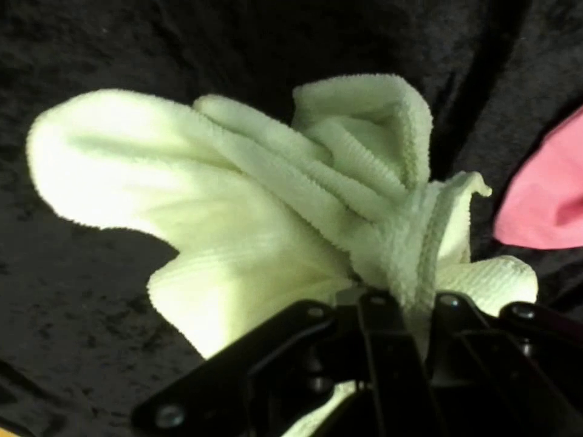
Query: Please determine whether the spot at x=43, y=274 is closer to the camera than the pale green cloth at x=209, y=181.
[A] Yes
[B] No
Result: B
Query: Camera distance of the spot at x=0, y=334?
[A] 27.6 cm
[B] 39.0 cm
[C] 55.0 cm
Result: A
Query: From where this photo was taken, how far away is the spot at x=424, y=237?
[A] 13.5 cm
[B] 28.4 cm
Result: A
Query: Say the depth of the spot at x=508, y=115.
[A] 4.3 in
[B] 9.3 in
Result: B
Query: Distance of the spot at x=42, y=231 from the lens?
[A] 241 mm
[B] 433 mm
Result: A
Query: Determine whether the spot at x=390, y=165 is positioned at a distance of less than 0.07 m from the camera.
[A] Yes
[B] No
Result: B
